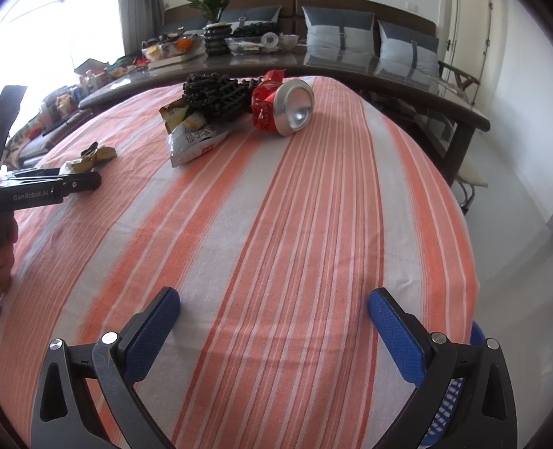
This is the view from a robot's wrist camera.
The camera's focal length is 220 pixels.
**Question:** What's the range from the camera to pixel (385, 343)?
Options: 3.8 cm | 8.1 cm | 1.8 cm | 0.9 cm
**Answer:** 8.1 cm

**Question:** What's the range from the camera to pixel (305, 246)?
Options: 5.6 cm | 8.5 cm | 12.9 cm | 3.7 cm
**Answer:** 12.9 cm

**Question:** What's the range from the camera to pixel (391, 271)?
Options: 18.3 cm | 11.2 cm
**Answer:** 11.2 cm

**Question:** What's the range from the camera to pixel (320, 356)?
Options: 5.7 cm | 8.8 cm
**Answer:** 8.8 cm

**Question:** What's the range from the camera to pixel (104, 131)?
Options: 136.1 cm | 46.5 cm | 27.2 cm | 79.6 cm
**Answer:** 27.2 cm

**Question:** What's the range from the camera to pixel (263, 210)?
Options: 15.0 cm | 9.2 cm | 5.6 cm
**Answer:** 15.0 cm

